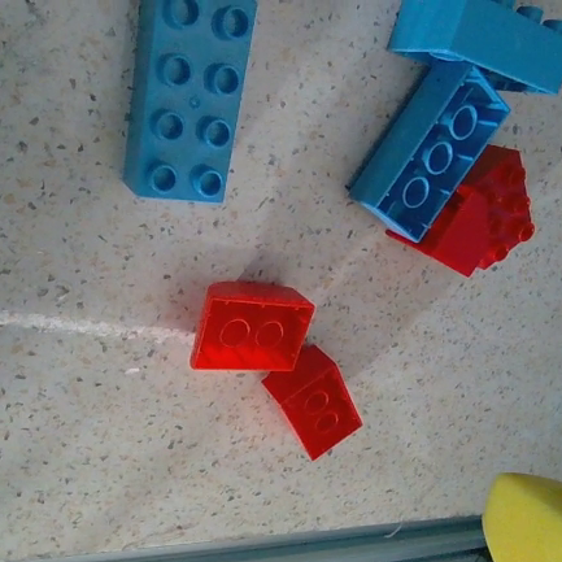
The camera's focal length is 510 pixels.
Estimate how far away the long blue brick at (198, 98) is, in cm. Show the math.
Real size ≈ 3.5 cm
Edges: (132, 92), (241, 103)
Size in the image = √((241 - 132)² + (103 - 92)²) = 110 px
Distance = focal length · real size / size in the image = 510 · 3.5 / 110 = 16.2 cm
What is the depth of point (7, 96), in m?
0.15
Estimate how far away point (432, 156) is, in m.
0.21
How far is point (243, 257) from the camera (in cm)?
21.3
